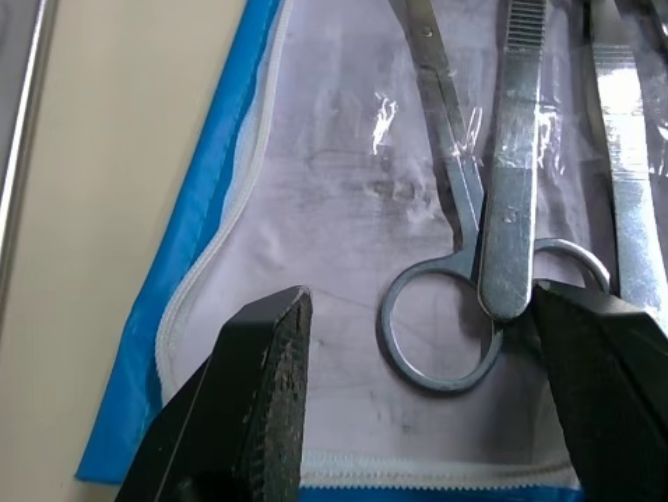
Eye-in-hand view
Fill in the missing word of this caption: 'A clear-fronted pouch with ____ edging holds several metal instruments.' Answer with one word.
Blue

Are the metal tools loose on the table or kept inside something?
inside a clear-fronted pouch

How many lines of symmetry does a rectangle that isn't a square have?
It has two lines of symmetry, each passing through the midpoints of opposite sides.

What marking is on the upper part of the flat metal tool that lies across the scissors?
fine horizontal ridges

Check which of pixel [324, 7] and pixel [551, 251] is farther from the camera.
pixel [324, 7]

